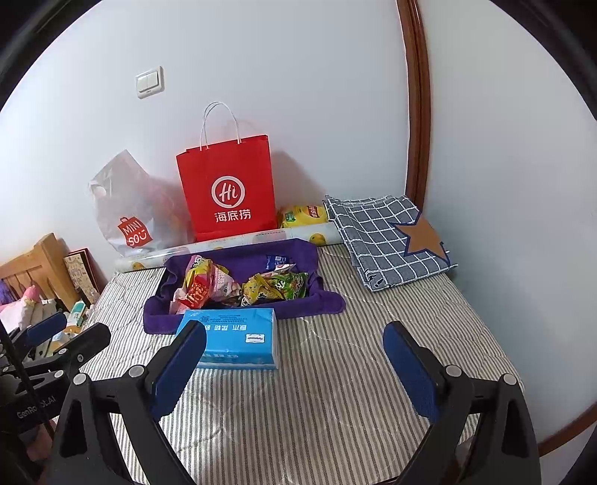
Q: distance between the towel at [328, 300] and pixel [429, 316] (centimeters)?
20.4 centimeters

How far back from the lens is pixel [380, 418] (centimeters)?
24.1 centimeters

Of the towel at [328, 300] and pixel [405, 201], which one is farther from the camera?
pixel [405, 201]

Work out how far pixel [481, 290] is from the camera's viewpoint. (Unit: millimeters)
450 millimeters

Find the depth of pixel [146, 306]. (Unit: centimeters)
38.1 centimeters

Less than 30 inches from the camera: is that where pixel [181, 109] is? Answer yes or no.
yes

